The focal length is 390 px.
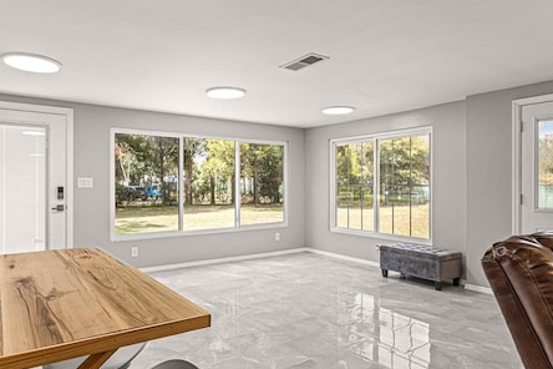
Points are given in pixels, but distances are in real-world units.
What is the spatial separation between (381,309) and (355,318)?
16.7 inches

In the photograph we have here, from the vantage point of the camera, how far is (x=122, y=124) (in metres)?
5.35

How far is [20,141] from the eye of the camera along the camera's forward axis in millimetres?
4547

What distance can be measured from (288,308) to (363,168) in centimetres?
314

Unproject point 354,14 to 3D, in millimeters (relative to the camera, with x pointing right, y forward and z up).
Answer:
(485, 2527, 1075)

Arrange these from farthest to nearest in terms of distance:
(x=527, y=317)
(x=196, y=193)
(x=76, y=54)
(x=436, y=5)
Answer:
(x=196, y=193) > (x=76, y=54) > (x=436, y=5) > (x=527, y=317)

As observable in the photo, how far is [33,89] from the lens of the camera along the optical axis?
422cm

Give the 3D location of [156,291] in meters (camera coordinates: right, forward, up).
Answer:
(-0.33, 1.06, -0.29)

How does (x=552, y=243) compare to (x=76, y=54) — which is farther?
(x=76, y=54)

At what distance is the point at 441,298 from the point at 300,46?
316 cm

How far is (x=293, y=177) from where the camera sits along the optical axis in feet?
23.9

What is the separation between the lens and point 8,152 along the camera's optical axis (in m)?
4.46

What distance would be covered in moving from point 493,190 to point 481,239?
23.6 inches

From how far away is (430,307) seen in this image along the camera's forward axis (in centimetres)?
413

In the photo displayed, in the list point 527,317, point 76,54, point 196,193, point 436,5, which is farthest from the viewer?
point 196,193

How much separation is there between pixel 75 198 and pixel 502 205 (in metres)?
5.11

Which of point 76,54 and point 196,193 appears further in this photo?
point 196,193

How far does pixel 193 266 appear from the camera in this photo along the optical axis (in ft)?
19.5

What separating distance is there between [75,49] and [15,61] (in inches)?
24.0

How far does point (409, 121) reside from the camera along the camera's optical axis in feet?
18.8

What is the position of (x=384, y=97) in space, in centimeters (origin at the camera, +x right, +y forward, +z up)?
(130, 489, 105)

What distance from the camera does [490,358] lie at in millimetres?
2907

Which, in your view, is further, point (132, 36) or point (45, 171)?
point (45, 171)
